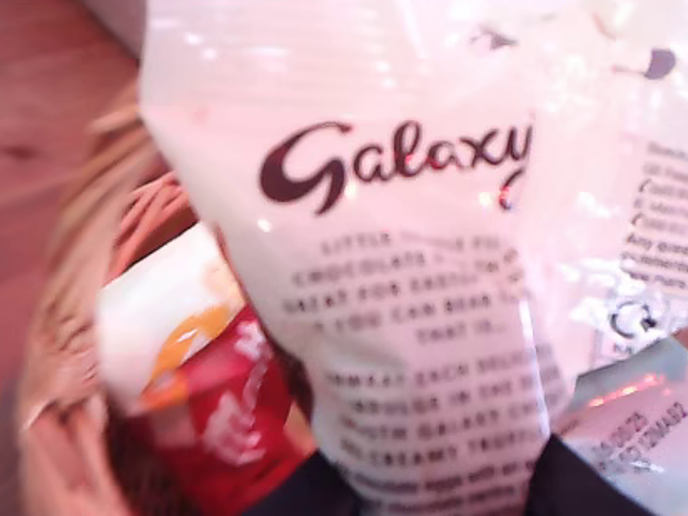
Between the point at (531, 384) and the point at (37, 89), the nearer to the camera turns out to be the point at (531, 384).
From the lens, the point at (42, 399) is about twenty-two centimetres away.
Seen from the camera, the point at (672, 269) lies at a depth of ten centimetres.
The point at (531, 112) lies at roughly nine centimetres from the camera.
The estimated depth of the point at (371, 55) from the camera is nine centimetres.
